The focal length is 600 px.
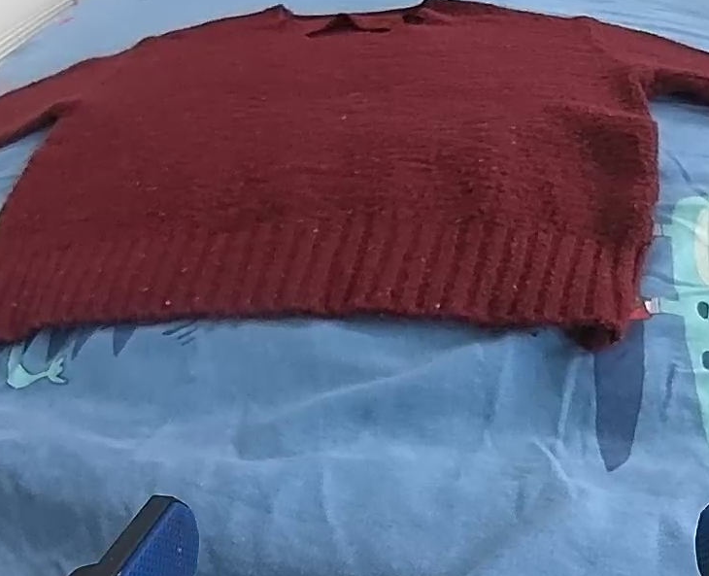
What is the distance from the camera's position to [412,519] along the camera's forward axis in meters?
0.213

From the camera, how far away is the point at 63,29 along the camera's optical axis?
82.6 cm

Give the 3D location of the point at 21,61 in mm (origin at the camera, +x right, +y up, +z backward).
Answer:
(-506, 336, -754)

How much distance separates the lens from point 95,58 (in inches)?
25.14

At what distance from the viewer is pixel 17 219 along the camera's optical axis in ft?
1.276

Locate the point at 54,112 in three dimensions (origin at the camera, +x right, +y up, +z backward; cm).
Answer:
(-30.2, 17.5, -52.9)

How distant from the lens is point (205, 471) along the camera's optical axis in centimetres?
23.9

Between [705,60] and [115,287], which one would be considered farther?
[705,60]

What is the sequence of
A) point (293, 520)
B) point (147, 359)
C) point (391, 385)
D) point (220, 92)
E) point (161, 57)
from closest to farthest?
point (293, 520)
point (391, 385)
point (147, 359)
point (220, 92)
point (161, 57)

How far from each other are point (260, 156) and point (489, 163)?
153 mm

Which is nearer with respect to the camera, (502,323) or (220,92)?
(502,323)

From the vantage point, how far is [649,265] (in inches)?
11.94

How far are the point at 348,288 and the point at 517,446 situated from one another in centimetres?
12.0

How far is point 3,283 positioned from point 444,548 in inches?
12.55

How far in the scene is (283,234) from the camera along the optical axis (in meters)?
0.345

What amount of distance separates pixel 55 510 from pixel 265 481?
0.097 m

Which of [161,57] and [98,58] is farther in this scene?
[98,58]

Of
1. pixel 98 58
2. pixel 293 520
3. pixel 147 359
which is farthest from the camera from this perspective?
pixel 98 58

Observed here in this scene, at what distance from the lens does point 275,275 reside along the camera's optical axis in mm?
324

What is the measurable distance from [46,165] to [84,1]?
2.356ft

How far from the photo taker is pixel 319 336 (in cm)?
29.5

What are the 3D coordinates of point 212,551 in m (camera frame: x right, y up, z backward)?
(-0.056, -0.096, -0.205)

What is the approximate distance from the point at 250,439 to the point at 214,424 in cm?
2.1
